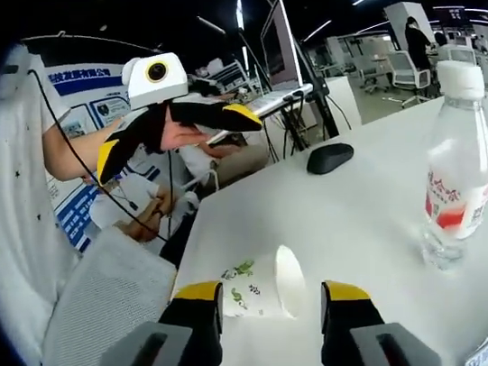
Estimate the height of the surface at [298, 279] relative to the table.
approximately 0.000 meters

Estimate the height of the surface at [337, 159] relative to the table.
approximately 0.016 meters

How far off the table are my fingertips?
approximately 0.073 meters

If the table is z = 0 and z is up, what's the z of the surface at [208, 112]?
approximately 0.188 meters

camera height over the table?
approximately 0.183 meters

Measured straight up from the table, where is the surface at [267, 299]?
approximately 0.051 meters

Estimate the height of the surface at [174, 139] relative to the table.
approximately 0.183 meters

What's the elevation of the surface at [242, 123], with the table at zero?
approximately 0.161 meters

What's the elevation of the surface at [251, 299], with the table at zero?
approximately 0.050 meters

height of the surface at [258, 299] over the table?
approximately 0.051 meters

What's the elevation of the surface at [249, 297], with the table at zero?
approximately 0.052 meters

